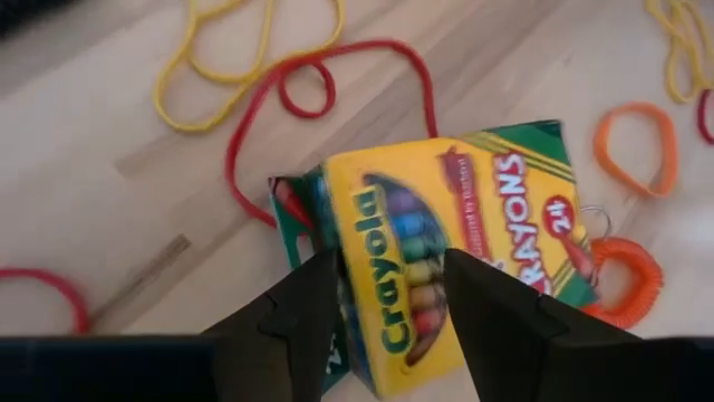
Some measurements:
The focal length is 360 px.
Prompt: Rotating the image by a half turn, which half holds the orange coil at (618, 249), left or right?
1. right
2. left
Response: 2

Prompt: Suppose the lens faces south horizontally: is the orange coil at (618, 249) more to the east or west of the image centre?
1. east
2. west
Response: 2

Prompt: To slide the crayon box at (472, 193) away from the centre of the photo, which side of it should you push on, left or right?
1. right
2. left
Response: 2

